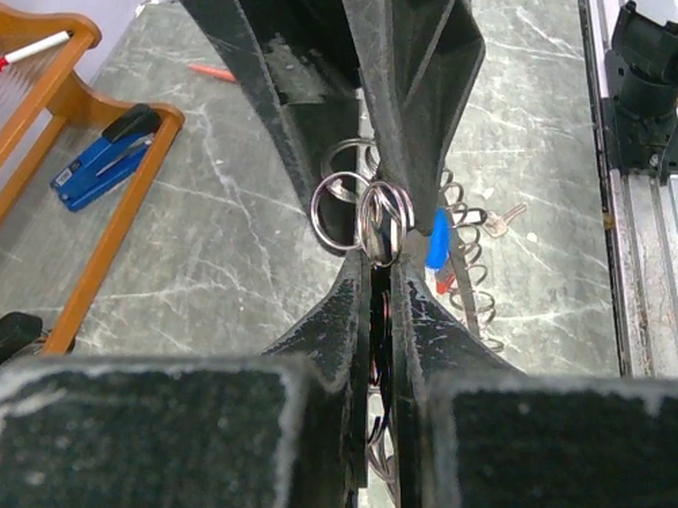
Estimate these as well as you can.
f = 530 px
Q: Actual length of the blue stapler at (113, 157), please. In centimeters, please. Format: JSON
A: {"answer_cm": 15.1}
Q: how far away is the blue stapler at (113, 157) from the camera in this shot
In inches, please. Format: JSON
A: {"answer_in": 25.2}
